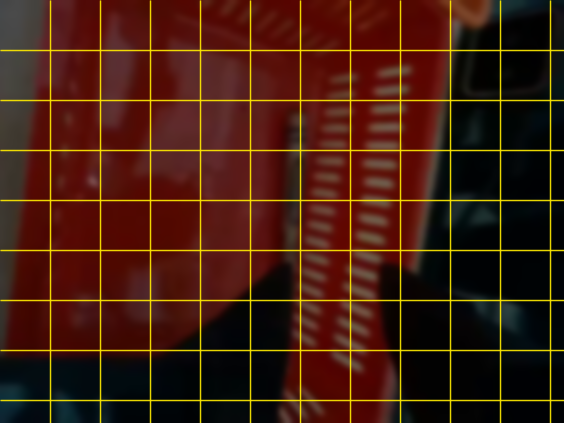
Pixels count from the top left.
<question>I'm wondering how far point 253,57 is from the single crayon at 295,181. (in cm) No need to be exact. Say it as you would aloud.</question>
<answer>Five centimetres</answer>
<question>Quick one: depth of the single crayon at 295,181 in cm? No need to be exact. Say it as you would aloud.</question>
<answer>Sixteen centimetres</answer>
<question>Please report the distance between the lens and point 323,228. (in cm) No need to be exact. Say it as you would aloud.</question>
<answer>Sixteen centimetres</answer>
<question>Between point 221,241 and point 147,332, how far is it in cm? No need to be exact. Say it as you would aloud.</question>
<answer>Four centimetres</answer>
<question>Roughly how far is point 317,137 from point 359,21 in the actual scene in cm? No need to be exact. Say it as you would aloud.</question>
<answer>Five centimetres</answer>
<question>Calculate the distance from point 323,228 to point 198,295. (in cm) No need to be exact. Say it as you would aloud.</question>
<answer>Six centimetres</answer>
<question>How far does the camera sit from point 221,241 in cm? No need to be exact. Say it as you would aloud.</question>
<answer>Sixteen centimetres</answer>
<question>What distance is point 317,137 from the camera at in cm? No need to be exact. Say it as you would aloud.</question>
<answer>Seventeen centimetres</answer>
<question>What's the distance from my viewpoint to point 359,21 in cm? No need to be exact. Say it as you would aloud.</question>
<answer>Thirteen centimetres</answer>
